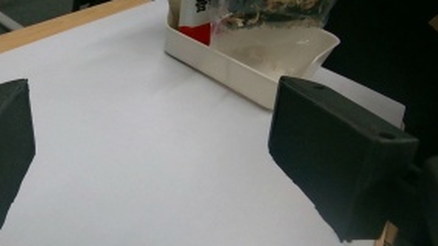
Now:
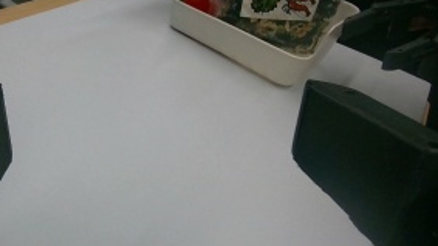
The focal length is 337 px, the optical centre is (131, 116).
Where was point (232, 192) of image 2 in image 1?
[227, 215]
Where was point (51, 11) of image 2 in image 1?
[51, 37]
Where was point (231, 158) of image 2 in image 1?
[225, 182]
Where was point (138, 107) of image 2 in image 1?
[138, 134]
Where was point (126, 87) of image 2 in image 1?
[125, 114]
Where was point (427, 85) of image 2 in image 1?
[403, 107]
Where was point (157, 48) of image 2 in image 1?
[153, 74]
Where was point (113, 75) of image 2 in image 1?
[113, 101]
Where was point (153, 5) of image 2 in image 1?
[148, 29]
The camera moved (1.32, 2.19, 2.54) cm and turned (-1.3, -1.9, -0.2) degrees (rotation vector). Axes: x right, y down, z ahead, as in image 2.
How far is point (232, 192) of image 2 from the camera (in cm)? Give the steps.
Match in image 1: (227, 215)
Lens distortion: small
Without the rotation = (227, 215) rotated by (1.3, 1.9, 0.2) degrees = (238, 208)
Shift in y = 208 - 192 = 16 px
Pixels from centre = 208 - 116 = 92 px
Depth = (focal length * move down - pixels from centre * move ahead) / shift = (337 * 2.19 - 92 * 2.54) / 16 = (738.03 - 233.68) / 16 = 504.35 / 16 = 31.5 cm
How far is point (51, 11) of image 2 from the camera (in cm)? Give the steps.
Match in image 1: (51, 37)
Lens distortion: small
Without the rotation = (51, 37) rotated by (1.3, 1.9, 0.2) degrees = (63, 29)
Shift in y = 29 - 11 = 18 px
Pixels from centre = 29 - 116 = -87 px
Depth = (focal length * move down - pixels from centre * move ahead) / shift = (337 * 2.19 - (-87) * 2.54) / 18 = (738.03 - (-220.98)) / 18 = 959.01 / 18 = 53.3 cm
